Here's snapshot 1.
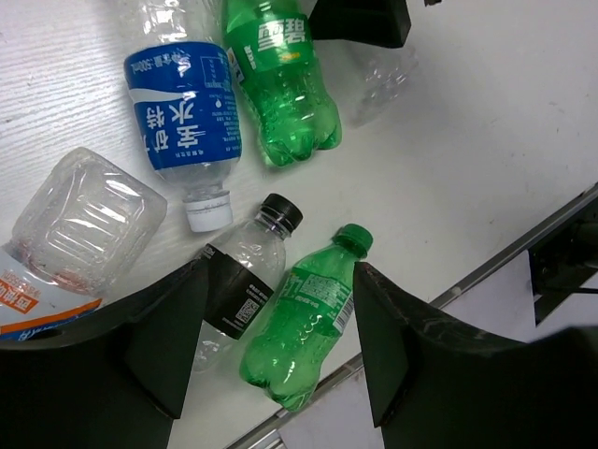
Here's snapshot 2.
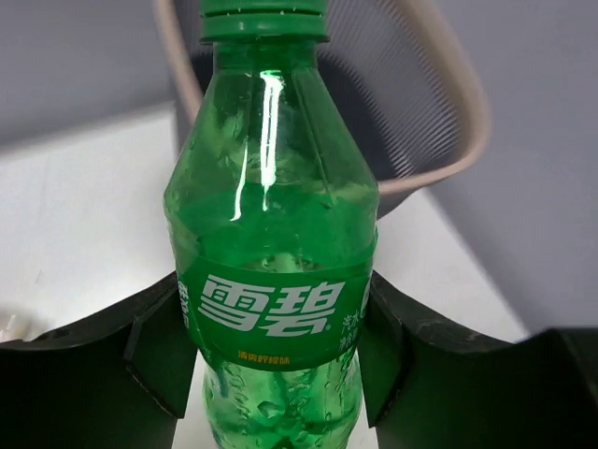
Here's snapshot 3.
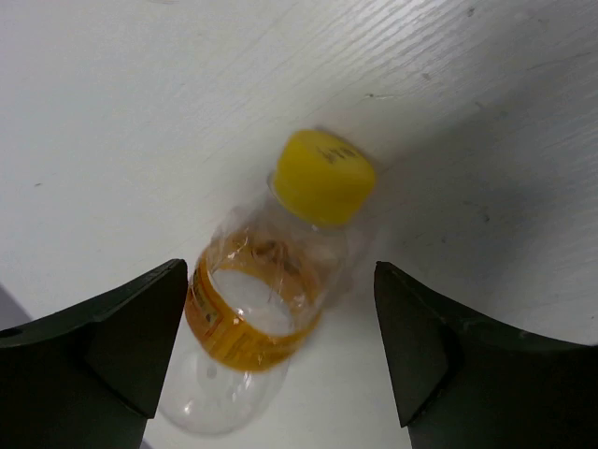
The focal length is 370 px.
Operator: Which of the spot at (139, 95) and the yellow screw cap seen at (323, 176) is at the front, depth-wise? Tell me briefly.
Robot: The yellow screw cap seen at (323, 176).
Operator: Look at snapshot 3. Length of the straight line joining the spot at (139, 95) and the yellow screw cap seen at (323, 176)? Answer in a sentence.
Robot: That's roughly 10.4 cm.
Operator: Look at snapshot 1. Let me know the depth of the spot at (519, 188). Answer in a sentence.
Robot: That's 45.9 cm.
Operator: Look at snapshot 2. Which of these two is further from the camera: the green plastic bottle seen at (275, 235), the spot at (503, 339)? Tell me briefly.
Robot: The green plastic bottle seen at (275, 235), I'd say.
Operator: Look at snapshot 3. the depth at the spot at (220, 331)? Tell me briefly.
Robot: 12.7 cm.
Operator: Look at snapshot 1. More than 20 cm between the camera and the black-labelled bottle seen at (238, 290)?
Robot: yes
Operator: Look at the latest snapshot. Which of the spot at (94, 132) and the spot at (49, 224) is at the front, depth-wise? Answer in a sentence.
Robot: The spot at (94, 132) is the nearer one.
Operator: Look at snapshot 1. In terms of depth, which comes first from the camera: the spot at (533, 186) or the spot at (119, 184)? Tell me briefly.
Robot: Should be the spot at (119, 184).
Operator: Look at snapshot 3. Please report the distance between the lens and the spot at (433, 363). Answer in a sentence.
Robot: The camera is 8.6 cm from the spot at (433, 363).
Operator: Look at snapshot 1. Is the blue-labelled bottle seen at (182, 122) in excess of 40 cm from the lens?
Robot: no
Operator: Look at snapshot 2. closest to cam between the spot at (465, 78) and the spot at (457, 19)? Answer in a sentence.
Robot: The spot at (465, 78) is nearer the lens.
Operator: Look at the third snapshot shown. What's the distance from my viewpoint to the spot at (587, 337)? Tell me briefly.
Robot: 13.6 cm or so.
